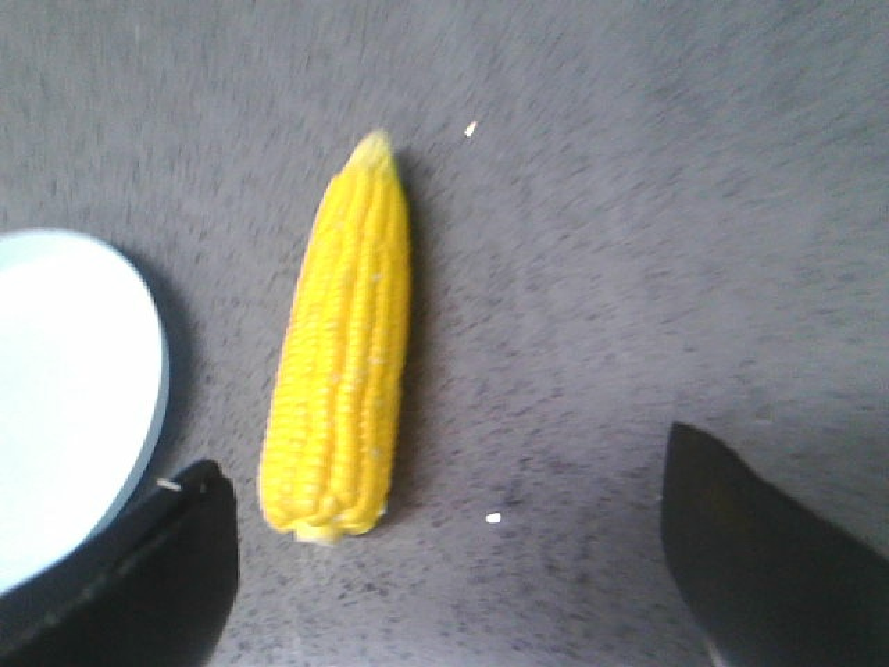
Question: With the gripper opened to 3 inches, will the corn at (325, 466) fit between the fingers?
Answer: yes

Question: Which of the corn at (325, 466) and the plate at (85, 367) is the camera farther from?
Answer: plate

